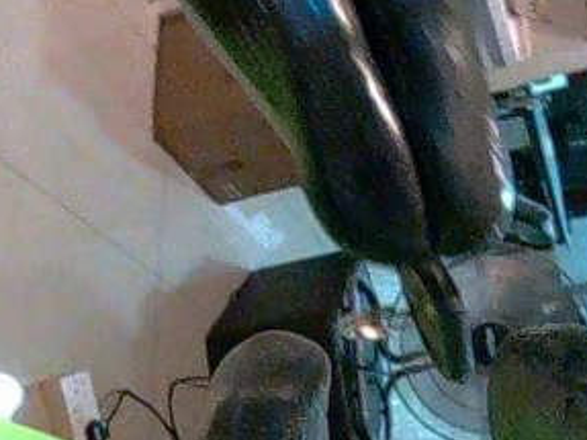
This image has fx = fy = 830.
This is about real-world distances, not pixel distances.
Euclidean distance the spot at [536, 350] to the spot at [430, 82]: 3.2 centimeters
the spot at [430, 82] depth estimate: 8.9 centimeters
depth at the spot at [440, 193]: 8.9 centimeters
